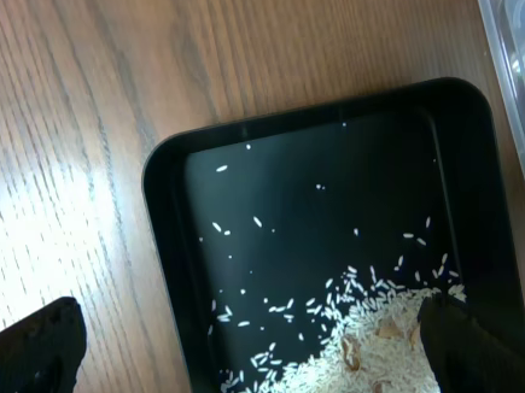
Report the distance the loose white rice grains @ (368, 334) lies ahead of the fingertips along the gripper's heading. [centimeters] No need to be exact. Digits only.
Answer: 11
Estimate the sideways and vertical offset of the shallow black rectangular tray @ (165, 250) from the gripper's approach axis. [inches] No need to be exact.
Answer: 2 left, then 2 down
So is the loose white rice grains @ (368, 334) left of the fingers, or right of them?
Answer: right
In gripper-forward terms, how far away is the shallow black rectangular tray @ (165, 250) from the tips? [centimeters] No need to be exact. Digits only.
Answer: 10
